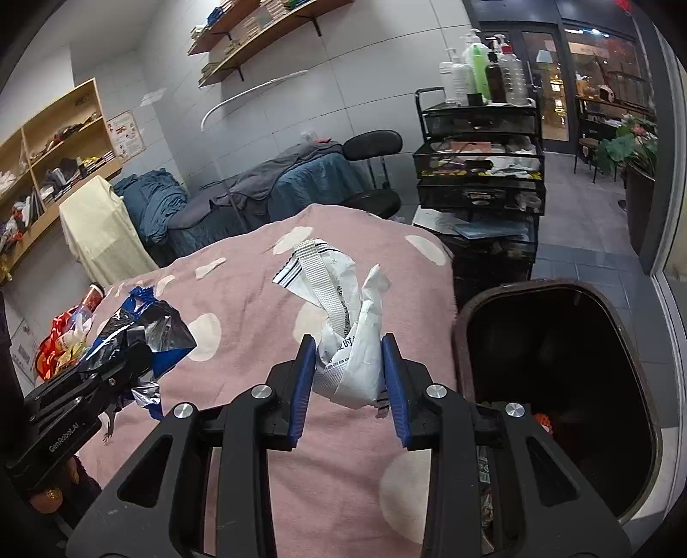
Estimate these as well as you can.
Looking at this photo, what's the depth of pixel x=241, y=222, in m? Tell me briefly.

In camera coordinates, pixel x=241, y=222 has a depth of 1.023 m.

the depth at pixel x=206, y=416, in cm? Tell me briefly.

Measured from the camera, pixel x=206, y=416 is 6.8 cm away.

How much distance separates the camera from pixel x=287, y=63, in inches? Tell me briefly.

Seen from the camera, pixel x=287, y=63 lies at a depth of 44.5 in.

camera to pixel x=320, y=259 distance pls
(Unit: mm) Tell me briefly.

From the lens, pixel x=320, y=259 is about 125 mm away.

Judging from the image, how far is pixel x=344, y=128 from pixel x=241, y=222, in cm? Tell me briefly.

The 3D distance between pixel x=344, y=128 and pixel x=241, y=222 comes to 77.1 cm.

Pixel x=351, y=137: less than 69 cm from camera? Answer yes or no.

no

